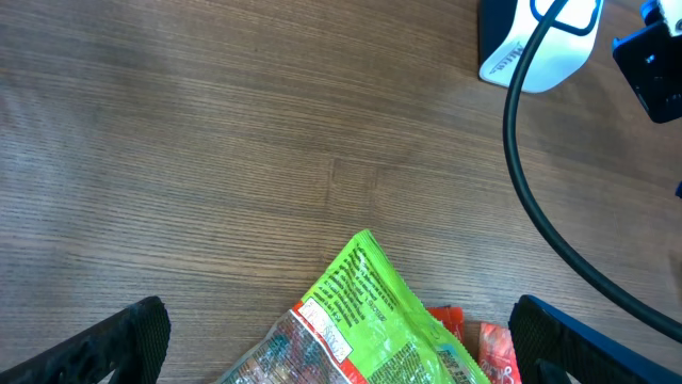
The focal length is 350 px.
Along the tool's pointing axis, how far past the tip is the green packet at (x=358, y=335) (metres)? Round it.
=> Approx. 0.09 m.
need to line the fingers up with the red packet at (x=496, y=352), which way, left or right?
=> Right, that's it.
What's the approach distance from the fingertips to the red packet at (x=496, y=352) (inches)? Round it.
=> Roughly 4 in.
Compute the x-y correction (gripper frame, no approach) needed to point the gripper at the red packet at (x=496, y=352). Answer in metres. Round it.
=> To line the gripper up with the red packet at (x=496, y=352) in its own frame, it should move 0.12 m right and 0.15 m down.
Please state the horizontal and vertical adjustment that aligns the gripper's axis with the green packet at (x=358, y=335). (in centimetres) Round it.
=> Move the gripper 1 cm right and 11 cm down.
